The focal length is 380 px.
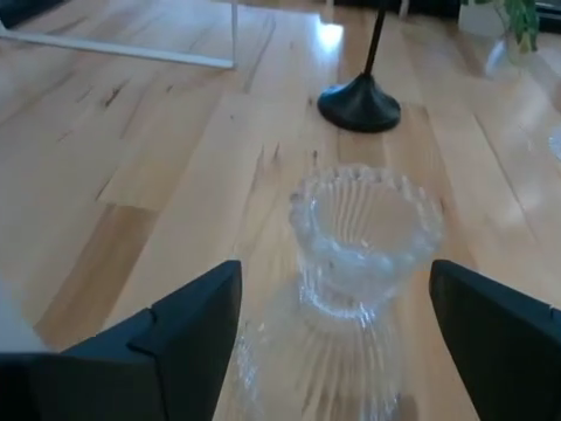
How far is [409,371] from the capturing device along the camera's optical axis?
0.161 m

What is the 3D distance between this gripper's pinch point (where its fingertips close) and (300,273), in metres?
0.088

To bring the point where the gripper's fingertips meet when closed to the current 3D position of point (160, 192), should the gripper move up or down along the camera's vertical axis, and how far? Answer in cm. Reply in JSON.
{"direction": "up", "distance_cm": 3.1}

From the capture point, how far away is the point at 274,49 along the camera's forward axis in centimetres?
41.3

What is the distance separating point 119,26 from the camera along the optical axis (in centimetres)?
42.7

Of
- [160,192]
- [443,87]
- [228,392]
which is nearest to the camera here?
[228,392]

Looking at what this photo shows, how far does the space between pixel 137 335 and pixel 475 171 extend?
274mm

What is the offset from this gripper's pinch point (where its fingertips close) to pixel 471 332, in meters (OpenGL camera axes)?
(0.026, -0.007, 0.026)

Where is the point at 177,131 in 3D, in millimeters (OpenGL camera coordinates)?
(-75, 58, -283)

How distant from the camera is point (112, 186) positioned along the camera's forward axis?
23.5 cm

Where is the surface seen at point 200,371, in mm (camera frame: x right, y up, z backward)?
(-16, -32, -77)

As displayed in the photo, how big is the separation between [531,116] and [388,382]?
319 mm

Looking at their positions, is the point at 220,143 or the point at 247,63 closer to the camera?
the point at 220,143

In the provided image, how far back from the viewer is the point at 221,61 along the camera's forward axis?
1.222ft

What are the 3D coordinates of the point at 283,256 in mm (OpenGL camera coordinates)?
(2, -25, -204)

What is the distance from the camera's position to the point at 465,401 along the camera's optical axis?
153 millimetres

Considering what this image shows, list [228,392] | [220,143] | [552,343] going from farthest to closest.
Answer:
1. [220,143]
2. [228,392]
3. [552,343]

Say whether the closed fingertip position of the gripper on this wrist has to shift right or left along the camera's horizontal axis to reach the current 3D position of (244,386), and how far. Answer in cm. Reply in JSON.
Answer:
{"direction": "left", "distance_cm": 3.1}

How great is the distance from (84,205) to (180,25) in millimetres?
309

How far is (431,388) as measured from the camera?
0.156 metres

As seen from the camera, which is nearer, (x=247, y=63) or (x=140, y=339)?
(x=140, y=339)

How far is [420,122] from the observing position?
0.322 meters

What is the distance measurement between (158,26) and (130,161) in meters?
0.258

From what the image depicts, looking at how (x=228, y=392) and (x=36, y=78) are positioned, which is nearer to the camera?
(x=228, y=392)

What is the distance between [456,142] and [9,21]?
455mm

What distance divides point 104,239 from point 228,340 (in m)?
0.137

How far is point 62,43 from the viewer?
376 millimetres
